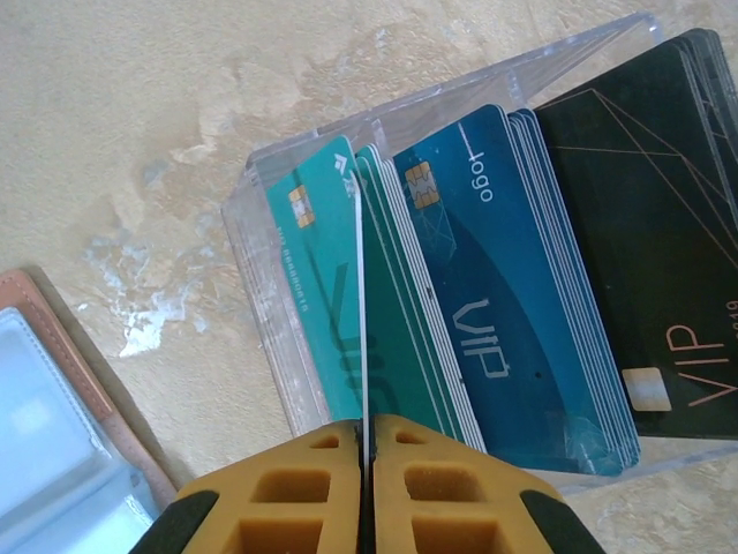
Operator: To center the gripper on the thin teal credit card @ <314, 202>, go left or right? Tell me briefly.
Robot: Looks like left.
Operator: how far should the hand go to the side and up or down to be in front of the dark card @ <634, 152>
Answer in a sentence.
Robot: Shift it 58 mm to the right and 52 mm up.
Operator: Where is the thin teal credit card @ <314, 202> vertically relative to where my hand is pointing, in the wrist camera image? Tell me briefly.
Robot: Approximately 36 mm up.
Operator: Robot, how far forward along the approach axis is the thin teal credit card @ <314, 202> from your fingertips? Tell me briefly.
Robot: 44 mm ahead.
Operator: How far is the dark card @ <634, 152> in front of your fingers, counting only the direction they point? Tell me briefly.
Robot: 33 mm more.
